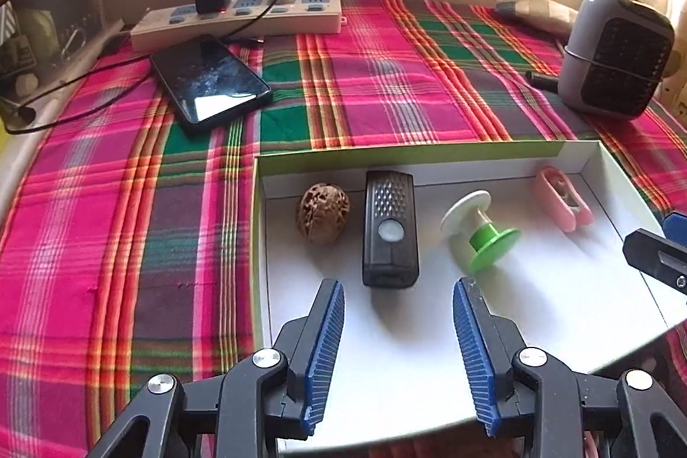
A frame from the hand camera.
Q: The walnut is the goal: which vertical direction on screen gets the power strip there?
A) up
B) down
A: B) down
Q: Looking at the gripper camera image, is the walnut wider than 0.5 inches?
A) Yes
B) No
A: A) Yes
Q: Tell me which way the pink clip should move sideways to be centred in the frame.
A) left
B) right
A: A) left
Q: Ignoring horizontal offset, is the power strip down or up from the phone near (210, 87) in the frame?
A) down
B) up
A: B) up
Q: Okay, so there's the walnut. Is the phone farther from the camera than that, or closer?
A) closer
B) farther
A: B) farther
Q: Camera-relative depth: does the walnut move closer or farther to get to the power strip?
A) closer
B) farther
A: B) farther
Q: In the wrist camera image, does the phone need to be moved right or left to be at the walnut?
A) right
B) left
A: A) right
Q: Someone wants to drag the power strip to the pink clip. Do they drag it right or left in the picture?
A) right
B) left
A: A) right
